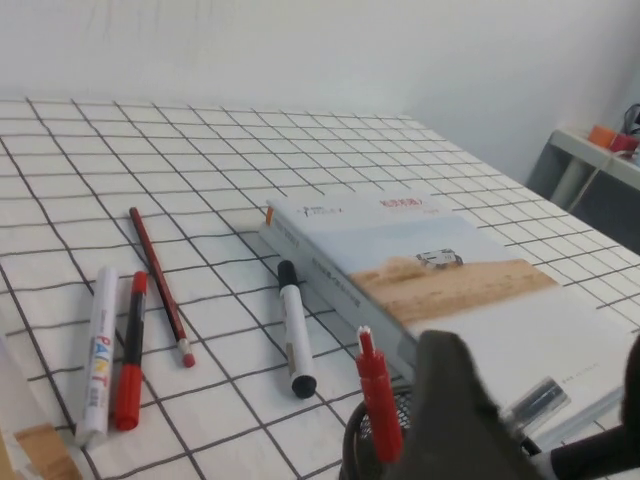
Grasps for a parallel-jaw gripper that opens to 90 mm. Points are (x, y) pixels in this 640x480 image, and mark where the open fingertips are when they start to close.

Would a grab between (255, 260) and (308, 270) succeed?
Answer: No

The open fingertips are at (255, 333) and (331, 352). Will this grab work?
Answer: Yes

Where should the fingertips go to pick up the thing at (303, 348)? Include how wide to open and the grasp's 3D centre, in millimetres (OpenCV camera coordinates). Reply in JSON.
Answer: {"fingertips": [[266, 321], [315, 328]], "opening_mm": 37, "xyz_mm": [-16, 55, 435]}

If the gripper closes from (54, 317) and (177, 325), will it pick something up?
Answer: Yes

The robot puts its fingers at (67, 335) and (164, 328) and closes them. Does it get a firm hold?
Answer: Yes

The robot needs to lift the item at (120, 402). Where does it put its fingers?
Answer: [[67, 342], [160, 349]]

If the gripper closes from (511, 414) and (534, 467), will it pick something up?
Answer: Yes

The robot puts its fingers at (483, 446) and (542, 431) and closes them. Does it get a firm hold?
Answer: Yes

